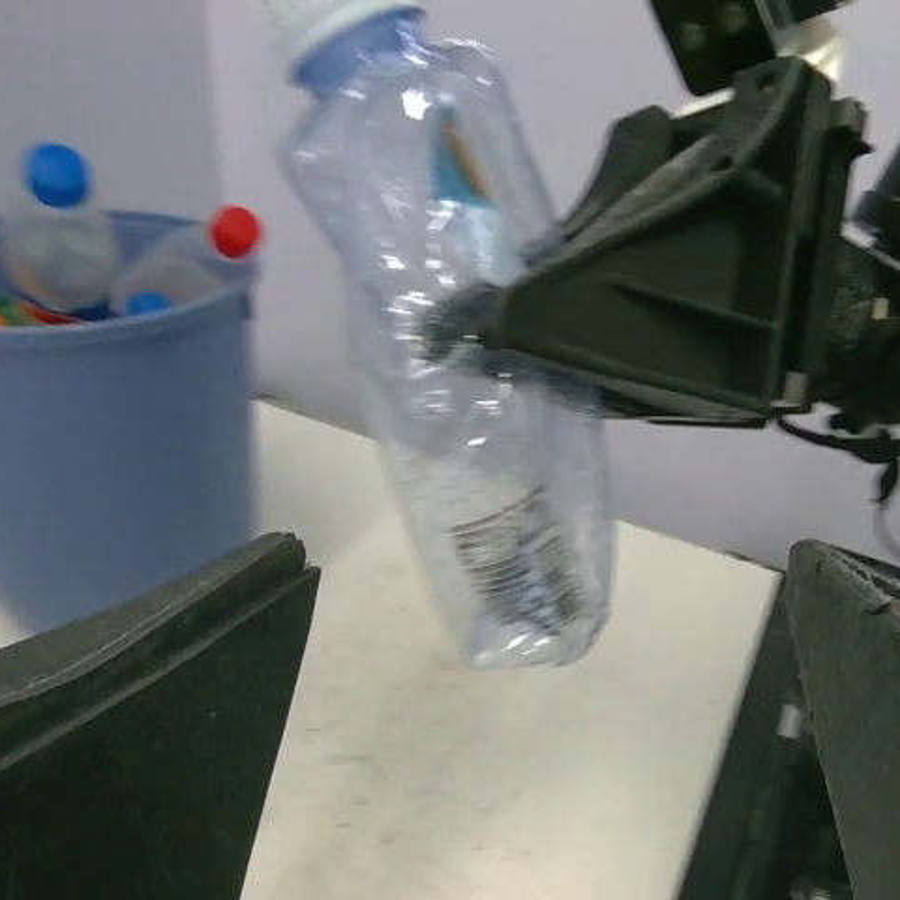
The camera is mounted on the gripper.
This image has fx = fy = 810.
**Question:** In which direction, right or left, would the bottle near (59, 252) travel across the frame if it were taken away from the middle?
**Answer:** Left

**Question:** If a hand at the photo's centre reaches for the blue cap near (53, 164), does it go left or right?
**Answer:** Left

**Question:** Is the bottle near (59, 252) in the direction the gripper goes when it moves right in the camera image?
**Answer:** No

